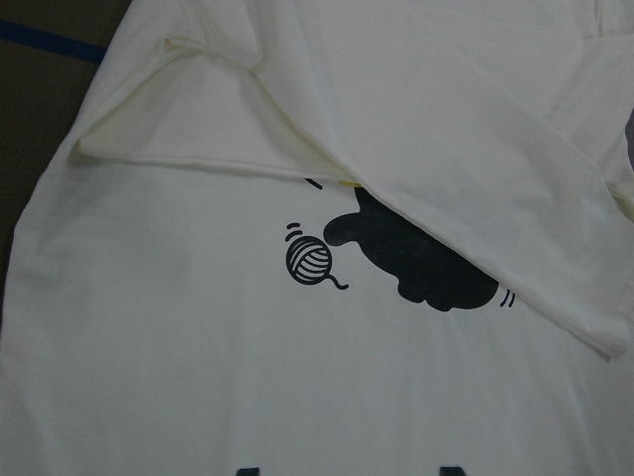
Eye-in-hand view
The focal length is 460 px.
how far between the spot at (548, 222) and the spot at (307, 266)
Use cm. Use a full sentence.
The straight-line distance between the spot at (548, 222) and the spot at (307, 266) is 21.3 centimeters.
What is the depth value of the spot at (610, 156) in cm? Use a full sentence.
The distance from the camera to the spot at (610, 156) is 40.9 centimeters.
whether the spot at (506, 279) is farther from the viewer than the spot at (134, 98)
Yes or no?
yes
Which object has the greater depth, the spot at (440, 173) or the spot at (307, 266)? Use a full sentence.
Given the spot at (440, 173) and the spot at (307, 266), the farther one from the lens is the spot at (440, 173).
